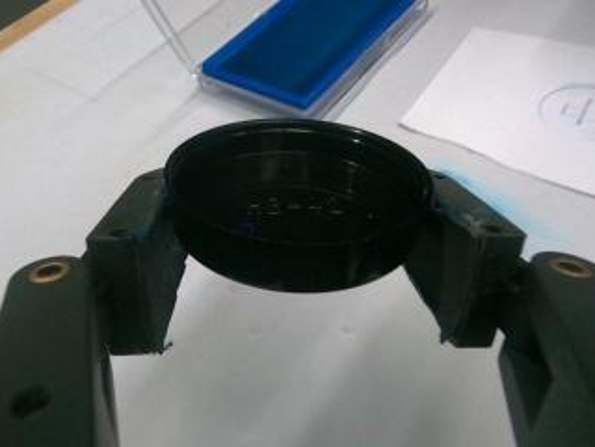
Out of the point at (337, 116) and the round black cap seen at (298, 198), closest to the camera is the round black cap seen at (298, 198).
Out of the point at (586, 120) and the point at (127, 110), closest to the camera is the point at (586, 120).
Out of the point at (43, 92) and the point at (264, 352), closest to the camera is the point at (264, 352).
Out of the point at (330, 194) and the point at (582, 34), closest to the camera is the point at (330, 194).
